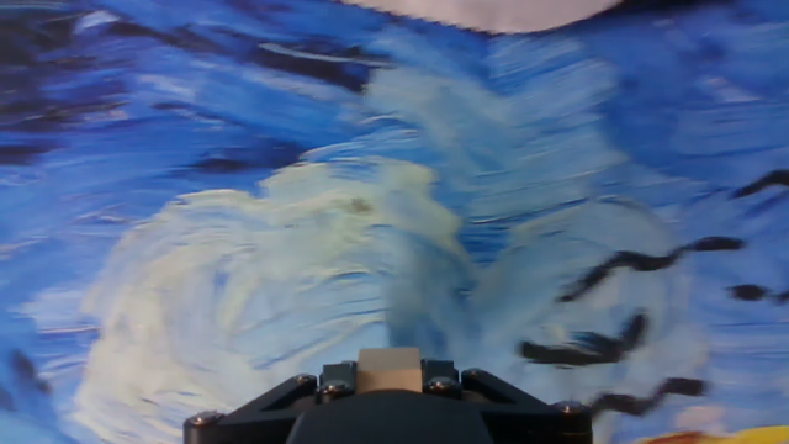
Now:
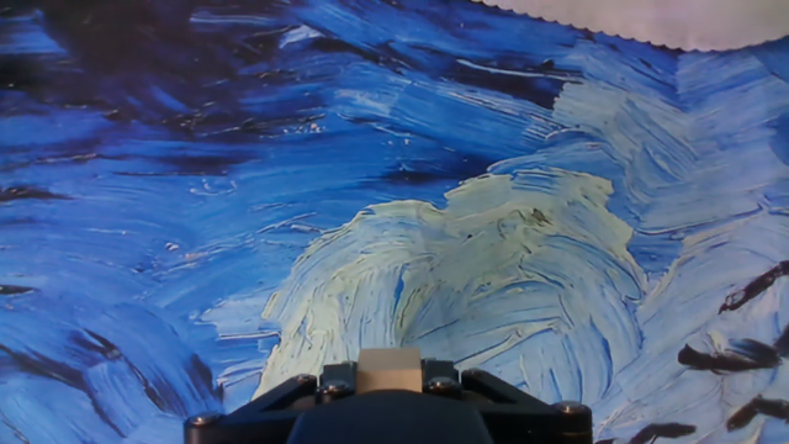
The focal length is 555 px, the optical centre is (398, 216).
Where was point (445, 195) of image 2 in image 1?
[261, 184]
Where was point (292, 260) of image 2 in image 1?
[107, 252]
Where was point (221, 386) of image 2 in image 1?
[44, 381]
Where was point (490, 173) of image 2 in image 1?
[305, 161]
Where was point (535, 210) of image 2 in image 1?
[355, 199]
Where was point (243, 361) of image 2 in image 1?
[64, 356]
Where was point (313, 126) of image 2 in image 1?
[118, 113]
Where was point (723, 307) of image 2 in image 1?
[559, 298]
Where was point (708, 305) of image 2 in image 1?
[543, 296]
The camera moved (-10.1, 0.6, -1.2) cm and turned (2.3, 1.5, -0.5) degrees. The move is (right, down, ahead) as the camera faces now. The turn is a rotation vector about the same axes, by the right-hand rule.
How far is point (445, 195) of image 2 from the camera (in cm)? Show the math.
In image 1: (261, 184)
Lens distortion: small
Corrected for the turn = (261, 184) rotated by (-2.3, -1.5, 0.5) degrees = (246, 205)
Disparity in x = 246 - 445 = -199 px
Pixels from centre = 246 - 398 = -152 px
Depth = (focal length * move right - pixels from centre * move ahead) / disparity = (555 * (-10.1) - (-152) * (-1.2)) / (-199) = (-5605.5 - 182.4) / (-199) = -5787.9 / (-199) = 29.1 cm
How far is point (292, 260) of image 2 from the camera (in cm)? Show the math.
In image 1: (107, 252)
Lens distortion: small
Corrected for the turn = (107, 252) rotated by (-2.3, -1.5, 0.5) degrees = (87, 272)
Disparity in x = 87 - 292 = -205 px
Pixels from centre = 87 - 398 = -311 px
Depth = (focal length * move right - pixels from centre * move ahead) / disparity = (555 * (-10.1) - (-311) * (-1.2)) / (-205) = (-5605.5 - 373.2) / (-205) = -5978.7 / (-205) = 29.2 cm
